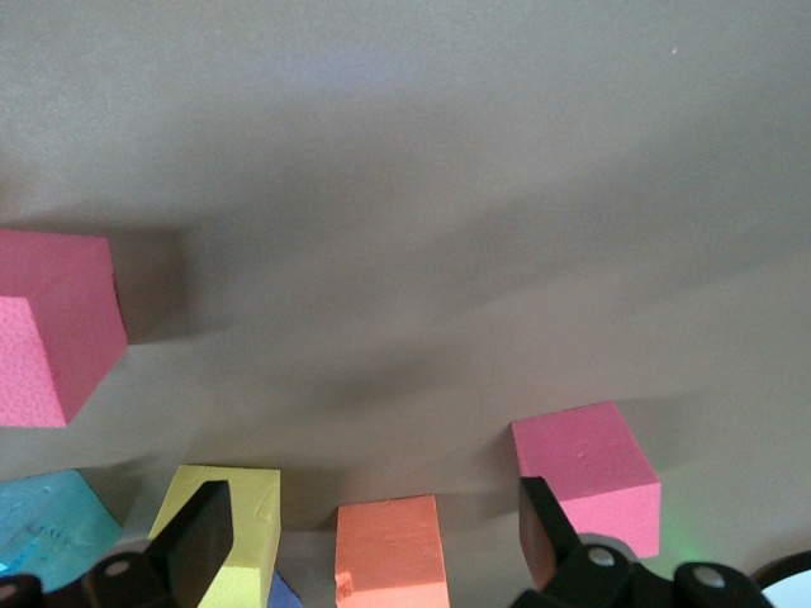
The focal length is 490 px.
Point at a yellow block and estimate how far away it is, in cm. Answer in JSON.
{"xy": [241, 585], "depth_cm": 25.0}
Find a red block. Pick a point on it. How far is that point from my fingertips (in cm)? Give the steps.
Where the fingertips would meet: at (375, 484), depth ≈ 16.4 cm
Red block: at (63, 338), depth ≈ 19.4 cm
Forward = object depth - fingertip depth = 19.4 - 16.4 = 3.0 cm
Right of the fingertips ≈ -12.6 cm
Down from the fingertips ≈ -4.7 cm
Straight-line distance = √(forward² + right² + down²) = √(3.0² + (-12.6)² + (-4.7)²) = 13.8 cm
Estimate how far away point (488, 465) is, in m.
0.304
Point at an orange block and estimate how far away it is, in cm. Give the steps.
Pixel: (389, 564)
Opposite edges: (336, 551), (441, 551)
Apparent span = 441 - 336 = 105 px
Physical span ≈ 6.2 cm
Depth = focal length · physical span / apparent span = 490 · 6.2 / 105 = 28.9 cm
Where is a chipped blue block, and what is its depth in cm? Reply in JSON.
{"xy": [57, 528], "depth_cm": 26.9}
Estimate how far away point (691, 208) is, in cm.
22.7
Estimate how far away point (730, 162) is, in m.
0.217
